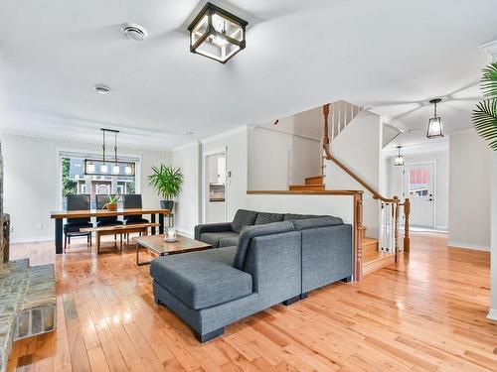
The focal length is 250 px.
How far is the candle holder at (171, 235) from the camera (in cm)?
359.0
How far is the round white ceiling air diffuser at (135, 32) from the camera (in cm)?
194.4
